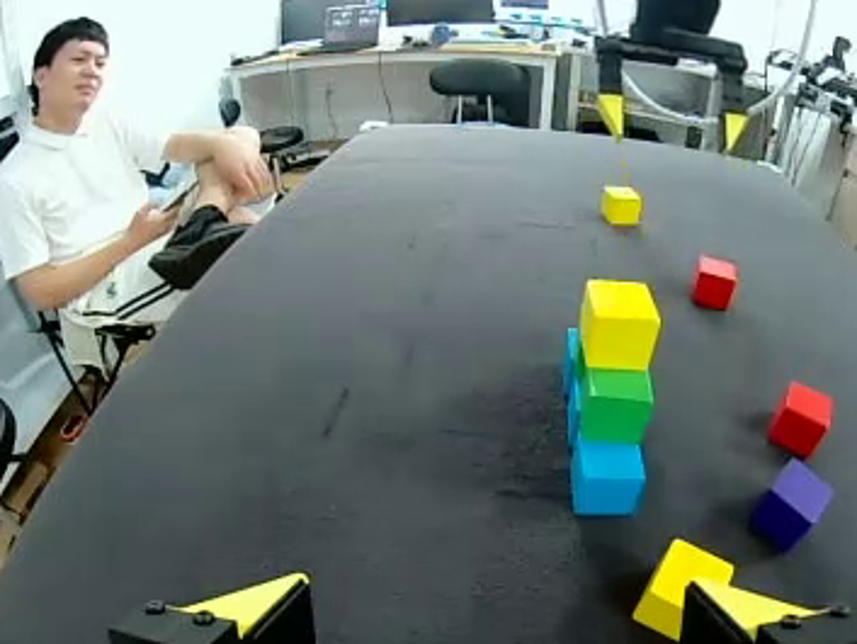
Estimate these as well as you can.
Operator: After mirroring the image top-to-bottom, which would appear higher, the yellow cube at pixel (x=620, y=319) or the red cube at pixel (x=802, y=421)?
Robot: the red cube
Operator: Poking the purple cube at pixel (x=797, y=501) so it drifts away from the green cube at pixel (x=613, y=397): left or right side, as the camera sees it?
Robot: left
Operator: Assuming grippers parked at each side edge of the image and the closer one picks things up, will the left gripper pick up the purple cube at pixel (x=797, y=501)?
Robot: no
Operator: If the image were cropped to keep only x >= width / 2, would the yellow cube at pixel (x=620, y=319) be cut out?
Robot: no
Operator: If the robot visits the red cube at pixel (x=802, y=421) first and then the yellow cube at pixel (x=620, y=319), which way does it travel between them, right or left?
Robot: left
